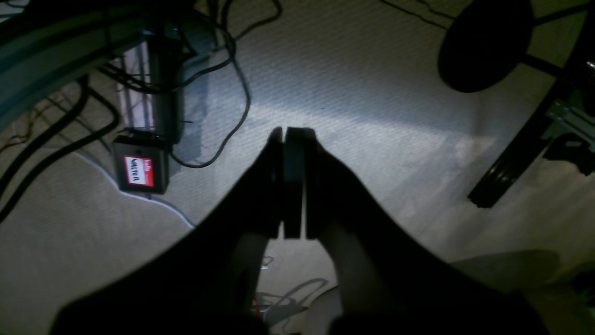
Say the depth of pixel (212, 157). I need it in centimeters.
=> 56.5 cm
please estimate depth for pixel (240, 112)
I need it in centimeters.
=> 51.5 cm
What's the range from the camera to pixel (216, 83) (centimeters)?
=> 47.9 cm
Is pixel (434, 106) nearer the camera than pixel (419, 205) is?
=> Yes
Please identify which of pixel (184, 190) and pixel (528, 233) is nearest the camera.
=> Pixel (184, 190)
